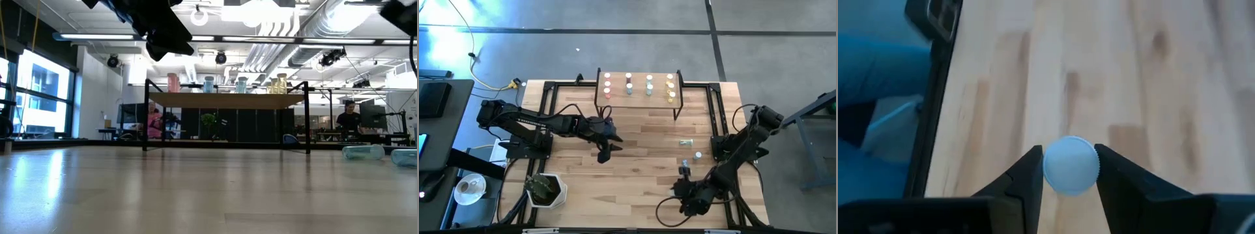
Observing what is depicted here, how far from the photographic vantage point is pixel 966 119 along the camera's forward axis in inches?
9.03

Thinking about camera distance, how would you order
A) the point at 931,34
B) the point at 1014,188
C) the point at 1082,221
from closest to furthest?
the point at 1014,188 → the point at 1082,221 → the point at 931,34

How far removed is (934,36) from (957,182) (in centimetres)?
16.1

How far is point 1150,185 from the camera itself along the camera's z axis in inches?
2.54

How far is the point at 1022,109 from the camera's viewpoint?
230mm

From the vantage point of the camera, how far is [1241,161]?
20.5cm

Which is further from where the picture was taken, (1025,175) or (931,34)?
(931,34)

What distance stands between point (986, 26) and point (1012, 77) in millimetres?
82

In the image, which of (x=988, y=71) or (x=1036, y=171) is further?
(x=988, y=71)

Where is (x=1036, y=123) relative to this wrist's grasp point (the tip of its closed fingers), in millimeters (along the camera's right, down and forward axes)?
(-25, -12, 116)

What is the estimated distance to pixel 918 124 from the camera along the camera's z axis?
0.747 feet

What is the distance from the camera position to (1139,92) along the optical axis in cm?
23.1

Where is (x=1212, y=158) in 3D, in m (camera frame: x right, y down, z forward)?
(0.161, 0.041, 0.208)

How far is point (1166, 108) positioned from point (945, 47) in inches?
10.26

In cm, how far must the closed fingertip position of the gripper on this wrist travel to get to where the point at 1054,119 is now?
11.8

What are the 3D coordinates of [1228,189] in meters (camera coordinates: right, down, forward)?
(0.169, 0.069, 0.199)

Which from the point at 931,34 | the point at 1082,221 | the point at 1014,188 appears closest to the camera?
the point at 1014,188

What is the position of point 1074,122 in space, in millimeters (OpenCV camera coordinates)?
(25, 5, 224)

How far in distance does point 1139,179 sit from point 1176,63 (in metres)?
0.222

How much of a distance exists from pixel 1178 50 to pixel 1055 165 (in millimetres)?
233

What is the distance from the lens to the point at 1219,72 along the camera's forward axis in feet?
0.768

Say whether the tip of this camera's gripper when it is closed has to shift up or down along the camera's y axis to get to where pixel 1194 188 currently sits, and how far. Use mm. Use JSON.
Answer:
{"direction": "down", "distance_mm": 50}

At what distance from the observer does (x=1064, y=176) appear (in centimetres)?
9.2

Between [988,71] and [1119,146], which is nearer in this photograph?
[1119,146]

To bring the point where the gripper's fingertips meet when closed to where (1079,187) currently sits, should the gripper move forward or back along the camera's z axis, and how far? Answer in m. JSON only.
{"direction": "back", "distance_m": 0.018}

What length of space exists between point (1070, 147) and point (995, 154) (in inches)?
5.54

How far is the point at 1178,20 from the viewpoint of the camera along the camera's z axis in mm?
257
